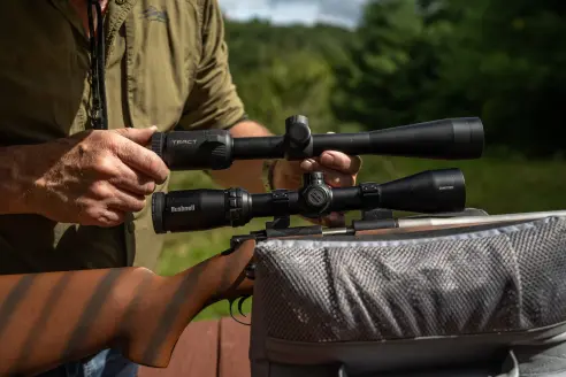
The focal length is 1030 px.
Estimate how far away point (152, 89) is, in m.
1.23
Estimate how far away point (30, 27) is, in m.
1.11
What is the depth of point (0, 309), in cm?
102.9
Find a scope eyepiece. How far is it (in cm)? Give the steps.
Pixel: (200, 209)
Opposite edges: (152, 213), (251, 205)
Span in pixels = √((251 - 152)² + (213 - 205)²) = 99 px
Physical span ≈ 10.2 cm
Depth = focal length × physical span / span in pixels = 1030 × 10.2 / 99 = 106.1 cm
